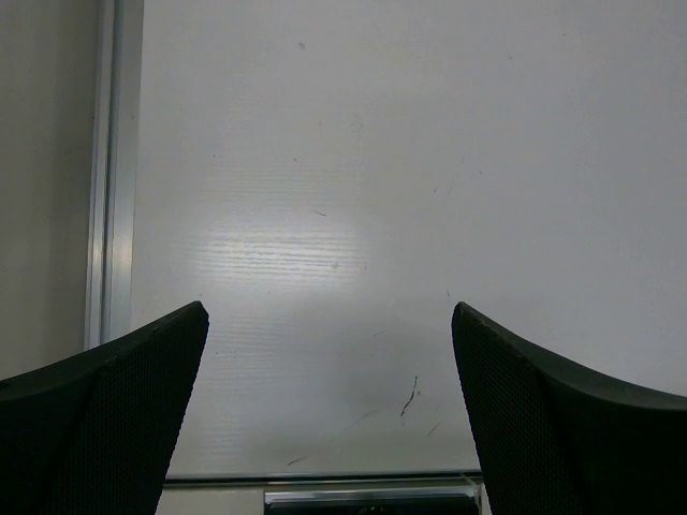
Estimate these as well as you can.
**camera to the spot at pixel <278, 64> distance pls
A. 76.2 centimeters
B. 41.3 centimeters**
B.

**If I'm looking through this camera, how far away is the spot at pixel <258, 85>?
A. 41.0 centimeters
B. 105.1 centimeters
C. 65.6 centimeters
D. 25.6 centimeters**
A.

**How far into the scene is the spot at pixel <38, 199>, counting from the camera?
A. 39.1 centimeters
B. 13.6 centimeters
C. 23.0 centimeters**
A.

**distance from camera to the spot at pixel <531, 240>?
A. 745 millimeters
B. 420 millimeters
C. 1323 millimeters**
B.

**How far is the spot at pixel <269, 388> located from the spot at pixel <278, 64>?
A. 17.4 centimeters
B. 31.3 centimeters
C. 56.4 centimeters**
B.

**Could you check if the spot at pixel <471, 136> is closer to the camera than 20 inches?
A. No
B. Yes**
B.

